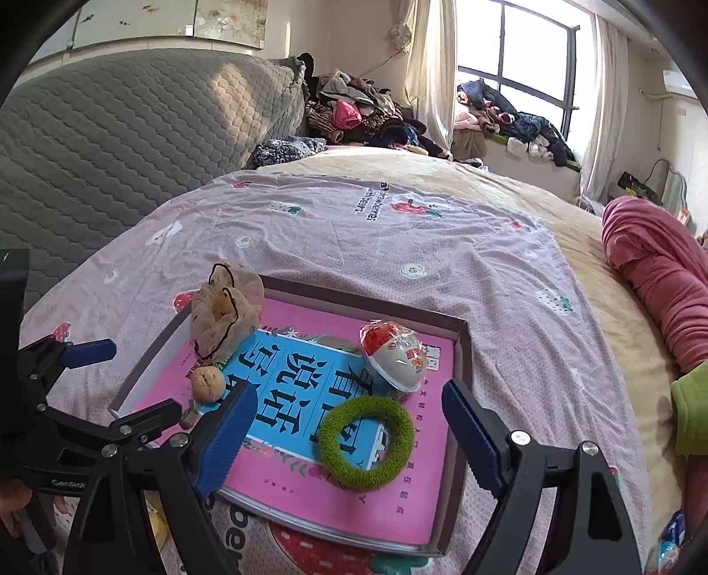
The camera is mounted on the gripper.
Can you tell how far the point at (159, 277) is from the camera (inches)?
roughly 13.8 in
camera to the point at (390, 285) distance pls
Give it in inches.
roughly 13.8 in
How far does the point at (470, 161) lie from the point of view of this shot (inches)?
roughly 69.9 in
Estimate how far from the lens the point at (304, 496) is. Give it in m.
roughly 0.166 m
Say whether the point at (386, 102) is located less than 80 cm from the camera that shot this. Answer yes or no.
no
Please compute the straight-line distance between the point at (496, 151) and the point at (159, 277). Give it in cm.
roughly 265.8 cm
